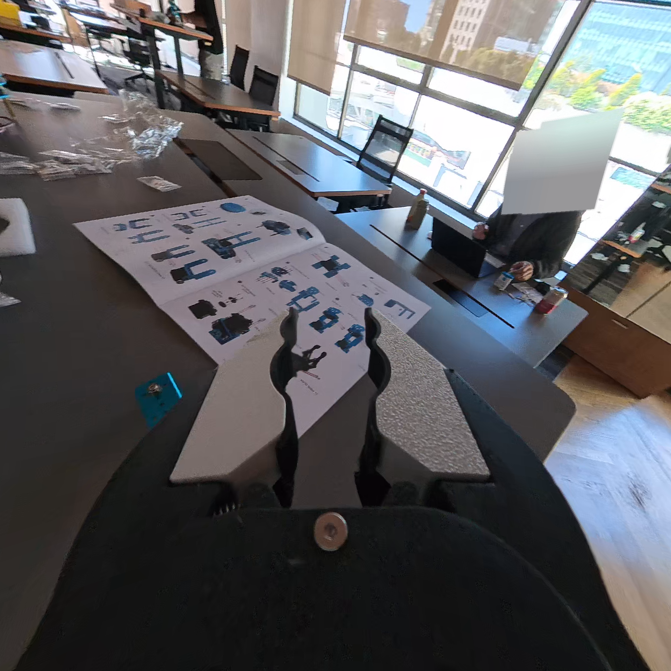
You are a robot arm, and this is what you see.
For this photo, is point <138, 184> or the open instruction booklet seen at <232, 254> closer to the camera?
The open instruction booklet seen at <232, 254>

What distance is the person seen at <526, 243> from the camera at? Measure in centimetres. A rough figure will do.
Approximately 152 cm

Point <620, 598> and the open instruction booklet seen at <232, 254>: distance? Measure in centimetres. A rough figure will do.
Approximately 189 cm

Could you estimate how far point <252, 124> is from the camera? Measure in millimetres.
Approximately 2831 mm

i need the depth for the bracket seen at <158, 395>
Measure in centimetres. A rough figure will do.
Approximately 20 cm

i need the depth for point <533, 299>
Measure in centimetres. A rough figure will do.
Approximately 137 cm

